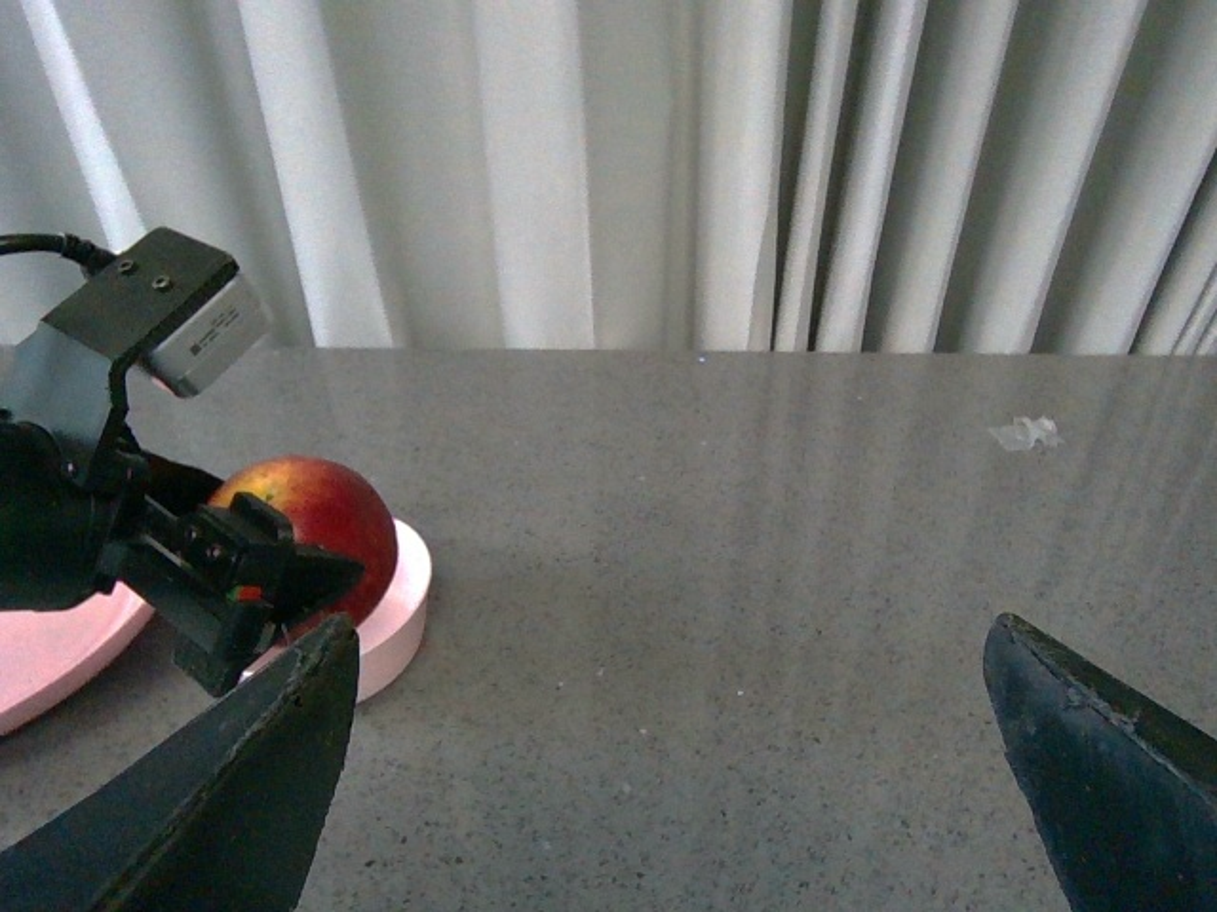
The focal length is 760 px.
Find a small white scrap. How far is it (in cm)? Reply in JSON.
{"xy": [1023, 436], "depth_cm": 59.2}
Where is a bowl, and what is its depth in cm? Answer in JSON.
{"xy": [396, 608], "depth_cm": 38.1}
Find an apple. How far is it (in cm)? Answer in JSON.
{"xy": [312, 515], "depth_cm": 30.5}
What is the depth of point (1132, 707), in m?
0.079
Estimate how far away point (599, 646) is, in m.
0.407
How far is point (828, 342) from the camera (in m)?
0.712
